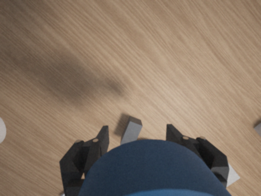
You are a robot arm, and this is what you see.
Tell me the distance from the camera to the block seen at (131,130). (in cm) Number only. 22.3
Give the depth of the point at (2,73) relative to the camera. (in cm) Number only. 23.4
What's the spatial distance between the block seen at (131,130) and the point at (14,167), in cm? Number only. 29.5
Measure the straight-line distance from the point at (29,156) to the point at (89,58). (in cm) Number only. 26.3
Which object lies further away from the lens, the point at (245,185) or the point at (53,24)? point at (245,185)
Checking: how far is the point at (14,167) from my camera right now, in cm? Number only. 27.0
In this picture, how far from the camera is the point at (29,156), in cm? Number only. 26.6
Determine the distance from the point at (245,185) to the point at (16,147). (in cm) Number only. 55.7
